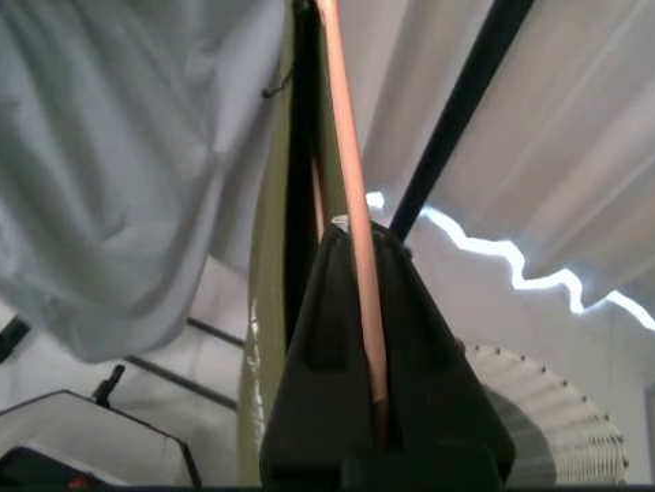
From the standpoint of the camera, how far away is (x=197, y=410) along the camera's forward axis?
3.351ft

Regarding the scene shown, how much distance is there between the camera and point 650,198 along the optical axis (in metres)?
1.037

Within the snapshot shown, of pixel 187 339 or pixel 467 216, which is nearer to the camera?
pixel 187 339

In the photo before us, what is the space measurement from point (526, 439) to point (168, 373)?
0.795 m

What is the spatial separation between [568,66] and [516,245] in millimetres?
608

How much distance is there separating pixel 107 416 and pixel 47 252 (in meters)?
0.410

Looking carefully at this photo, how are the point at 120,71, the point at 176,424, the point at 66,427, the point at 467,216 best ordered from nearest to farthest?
the point at 120,71
the point at 66,427
the point at 176,424
the point at 467,216

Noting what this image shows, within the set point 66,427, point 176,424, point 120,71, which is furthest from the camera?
point 176,424

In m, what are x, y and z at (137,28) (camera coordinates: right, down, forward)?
(-0.170, -0.194, 0.386)

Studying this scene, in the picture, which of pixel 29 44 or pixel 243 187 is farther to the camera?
pixel 243 187

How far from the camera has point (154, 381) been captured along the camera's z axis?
103.7 cm

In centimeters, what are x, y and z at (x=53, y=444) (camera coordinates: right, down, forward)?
(-46.3, 33.6, 72.9)

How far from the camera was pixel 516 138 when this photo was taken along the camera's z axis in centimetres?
105.4

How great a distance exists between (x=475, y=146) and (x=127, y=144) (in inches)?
35.05

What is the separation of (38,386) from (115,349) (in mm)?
352

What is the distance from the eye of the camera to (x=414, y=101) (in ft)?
3.577

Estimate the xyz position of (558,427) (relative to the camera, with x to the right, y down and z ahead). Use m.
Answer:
(0.408, 0.319, 0.779)

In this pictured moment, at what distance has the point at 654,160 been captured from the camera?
941 mm

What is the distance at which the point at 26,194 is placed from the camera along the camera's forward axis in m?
0.433

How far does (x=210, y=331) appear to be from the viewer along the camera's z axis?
3.638 feet

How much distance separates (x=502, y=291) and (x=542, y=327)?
148 millimetres

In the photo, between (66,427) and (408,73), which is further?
(408,73)

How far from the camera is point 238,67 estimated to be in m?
0.460
